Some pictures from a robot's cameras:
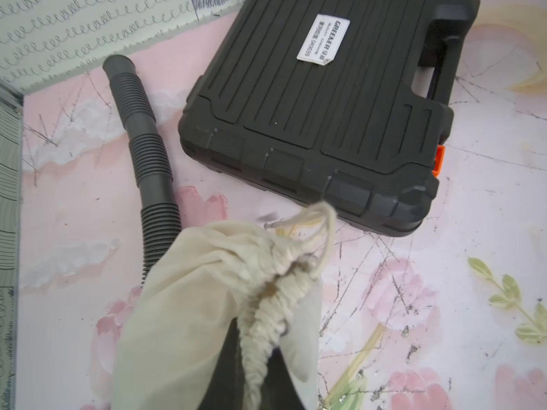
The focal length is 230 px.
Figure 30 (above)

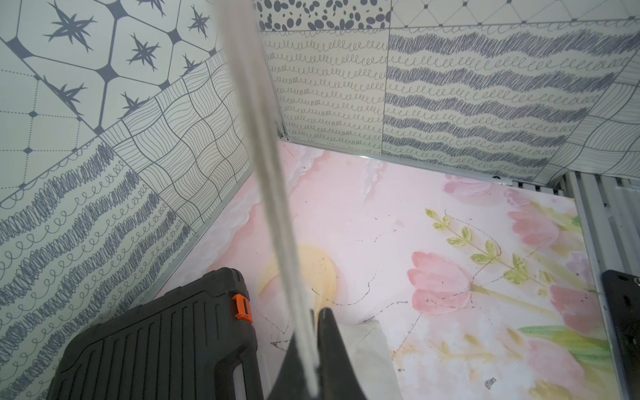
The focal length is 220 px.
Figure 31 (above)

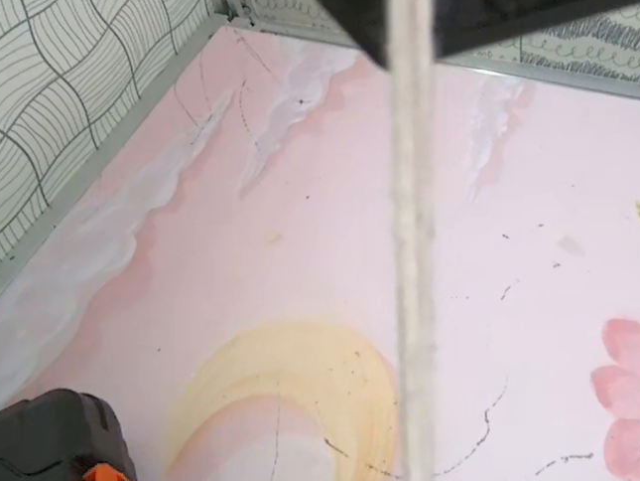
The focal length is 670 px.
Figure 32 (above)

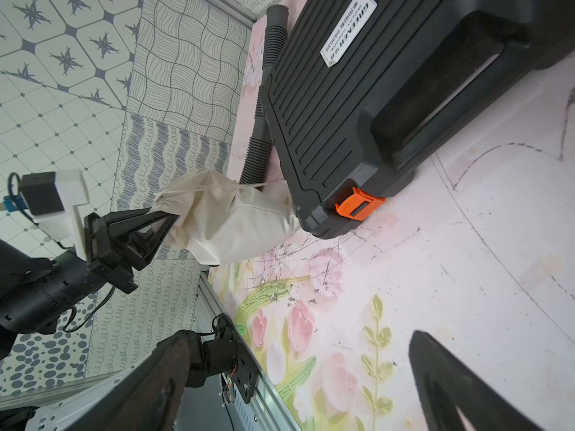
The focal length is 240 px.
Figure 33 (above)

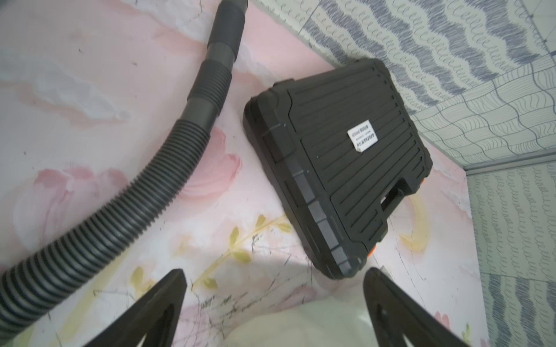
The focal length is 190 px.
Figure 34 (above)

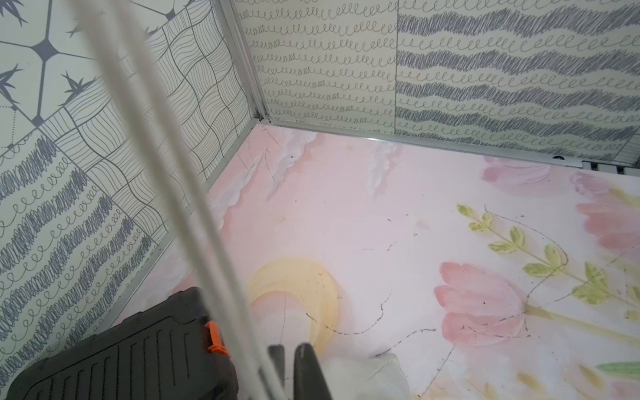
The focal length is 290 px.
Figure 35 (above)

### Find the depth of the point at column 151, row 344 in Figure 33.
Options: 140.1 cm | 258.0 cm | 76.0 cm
76.0 cm

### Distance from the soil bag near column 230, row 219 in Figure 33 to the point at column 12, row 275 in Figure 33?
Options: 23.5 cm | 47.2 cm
23.5 cm

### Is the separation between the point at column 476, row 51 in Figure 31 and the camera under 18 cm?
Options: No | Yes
No

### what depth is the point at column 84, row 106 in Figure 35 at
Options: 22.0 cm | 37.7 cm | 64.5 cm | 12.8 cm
37.7 cm

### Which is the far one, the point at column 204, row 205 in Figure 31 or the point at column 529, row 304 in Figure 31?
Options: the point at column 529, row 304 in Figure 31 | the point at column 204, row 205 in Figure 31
the point at column 204, row 205 in Figure 31

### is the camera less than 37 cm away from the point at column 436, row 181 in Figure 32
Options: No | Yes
No

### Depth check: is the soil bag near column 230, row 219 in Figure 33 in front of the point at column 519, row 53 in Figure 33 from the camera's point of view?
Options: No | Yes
No

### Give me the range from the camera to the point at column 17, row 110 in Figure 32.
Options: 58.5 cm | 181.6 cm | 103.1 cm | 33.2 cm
58.5 cm

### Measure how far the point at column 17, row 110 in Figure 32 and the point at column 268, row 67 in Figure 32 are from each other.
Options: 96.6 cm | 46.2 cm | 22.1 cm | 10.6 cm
22.1 cm

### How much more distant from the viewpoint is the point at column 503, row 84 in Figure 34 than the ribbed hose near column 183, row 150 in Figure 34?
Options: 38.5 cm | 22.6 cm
22.6 cm

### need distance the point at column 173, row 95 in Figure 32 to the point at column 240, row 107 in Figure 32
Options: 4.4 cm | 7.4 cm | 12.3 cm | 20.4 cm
7.4 cm

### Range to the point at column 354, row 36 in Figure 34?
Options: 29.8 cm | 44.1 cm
44.1 cm

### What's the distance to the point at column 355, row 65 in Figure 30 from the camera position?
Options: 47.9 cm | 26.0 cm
26.0 cm

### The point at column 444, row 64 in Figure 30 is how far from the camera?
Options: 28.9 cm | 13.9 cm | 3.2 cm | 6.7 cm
28.9 cm

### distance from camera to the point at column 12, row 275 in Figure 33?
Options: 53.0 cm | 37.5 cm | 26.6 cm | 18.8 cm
26.6 cm

